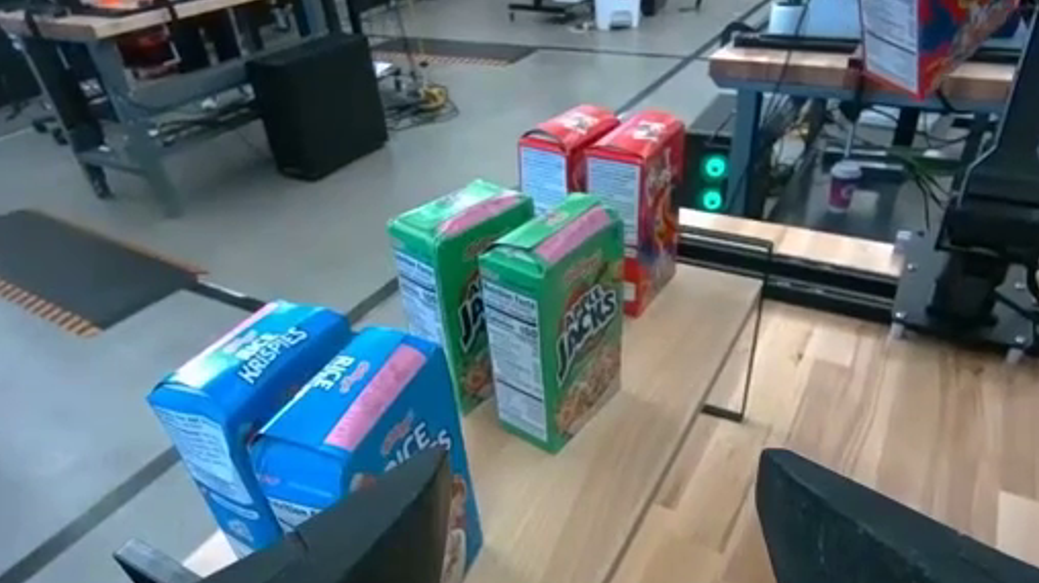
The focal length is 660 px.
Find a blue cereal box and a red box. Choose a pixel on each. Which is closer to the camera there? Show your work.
Blue cereal box: at (213, 401), depth ≈ 23.8 cm
Red box: at (555, 144), depth ≈ 43.0 cm
Depths: 23.8 < 43.0
Closer to the camera: blue cereal box
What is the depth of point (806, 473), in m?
0.094
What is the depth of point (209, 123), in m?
3.415
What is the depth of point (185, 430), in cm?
24.8
